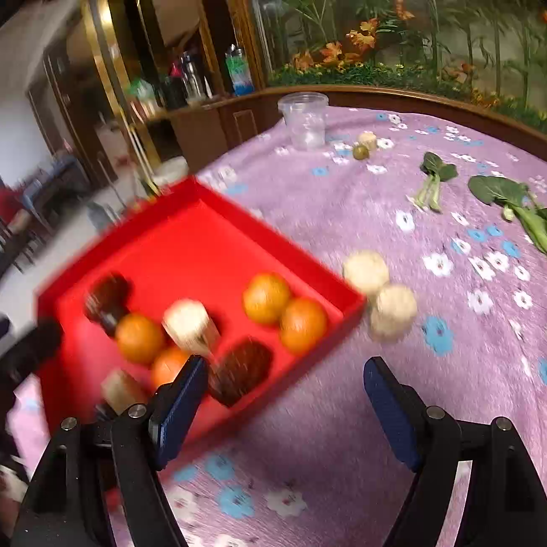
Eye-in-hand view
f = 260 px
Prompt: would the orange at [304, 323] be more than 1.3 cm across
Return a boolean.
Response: True

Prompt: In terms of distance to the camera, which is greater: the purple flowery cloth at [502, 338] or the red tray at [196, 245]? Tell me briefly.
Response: The red tray is more distant.

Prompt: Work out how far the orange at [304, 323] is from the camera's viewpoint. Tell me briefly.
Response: About 14.0 cm from the camera.

